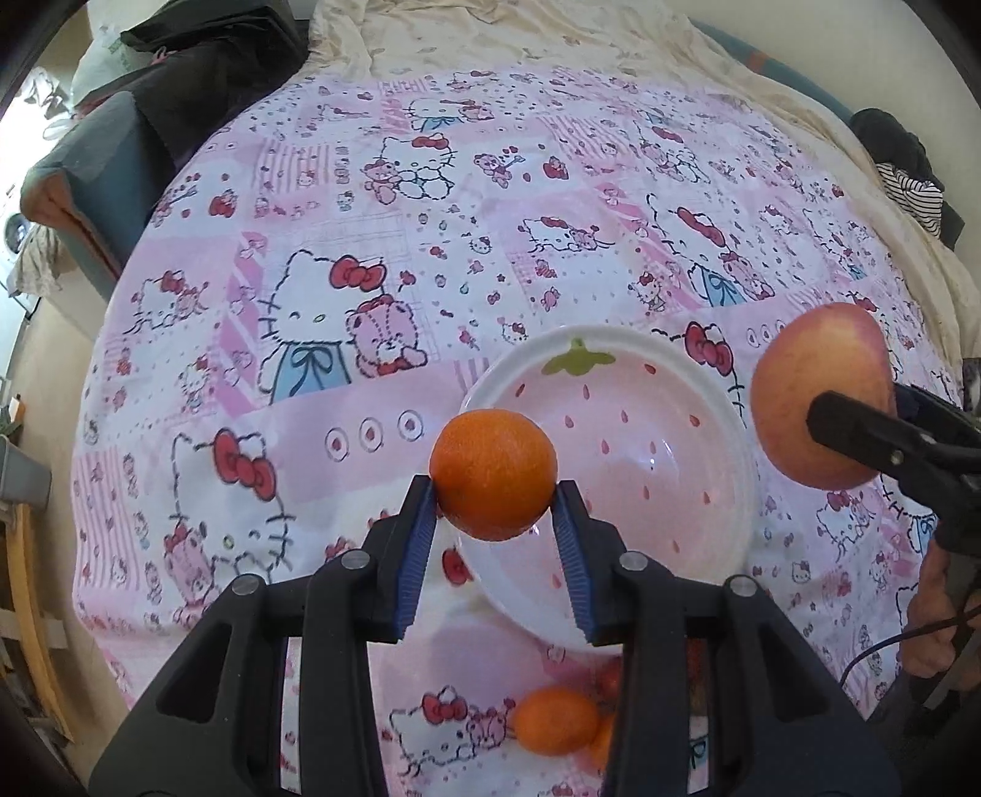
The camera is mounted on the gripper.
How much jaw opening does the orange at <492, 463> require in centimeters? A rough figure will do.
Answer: 4cm
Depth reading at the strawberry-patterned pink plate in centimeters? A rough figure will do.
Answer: 23cm
